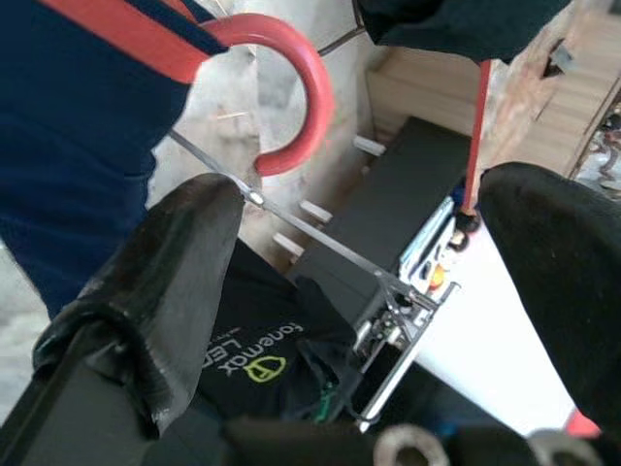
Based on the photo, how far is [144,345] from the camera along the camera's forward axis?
0.062 meters

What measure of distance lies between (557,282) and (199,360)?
70mm

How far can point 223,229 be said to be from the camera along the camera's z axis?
8.9cm

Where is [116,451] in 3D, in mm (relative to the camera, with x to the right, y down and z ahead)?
(-34, 39, 67)

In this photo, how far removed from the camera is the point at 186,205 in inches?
2.92

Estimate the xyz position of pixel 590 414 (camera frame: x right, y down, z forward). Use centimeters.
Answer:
(4.7, 3.2, 6.6)

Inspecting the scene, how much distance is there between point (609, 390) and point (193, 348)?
71 millimetres

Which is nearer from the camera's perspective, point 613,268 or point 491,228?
point 613,268

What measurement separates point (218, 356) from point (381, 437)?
2.643ft

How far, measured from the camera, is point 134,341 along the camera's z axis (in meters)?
0.062

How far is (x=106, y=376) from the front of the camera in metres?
0.063

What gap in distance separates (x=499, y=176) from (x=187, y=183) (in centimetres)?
7.3

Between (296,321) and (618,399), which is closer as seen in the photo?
(618,399)

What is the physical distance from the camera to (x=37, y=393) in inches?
2.28

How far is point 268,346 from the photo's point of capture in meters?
0.822

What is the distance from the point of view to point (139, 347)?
0.206 feet

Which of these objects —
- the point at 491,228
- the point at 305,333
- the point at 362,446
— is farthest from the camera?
the point at 305,333

